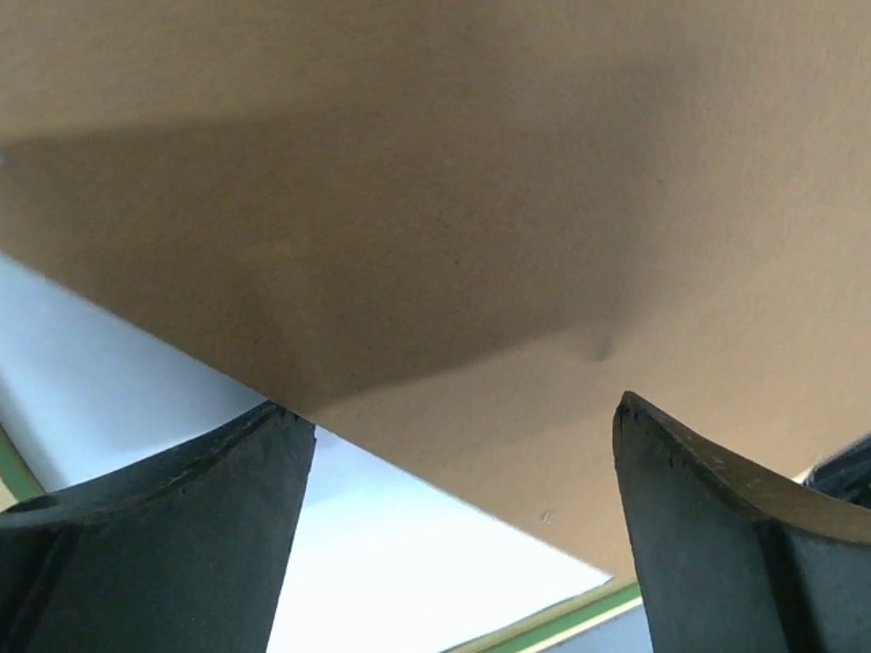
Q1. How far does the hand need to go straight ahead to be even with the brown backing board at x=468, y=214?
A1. 0.6 inches.

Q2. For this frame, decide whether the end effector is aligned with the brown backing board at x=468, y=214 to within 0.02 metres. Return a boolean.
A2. False

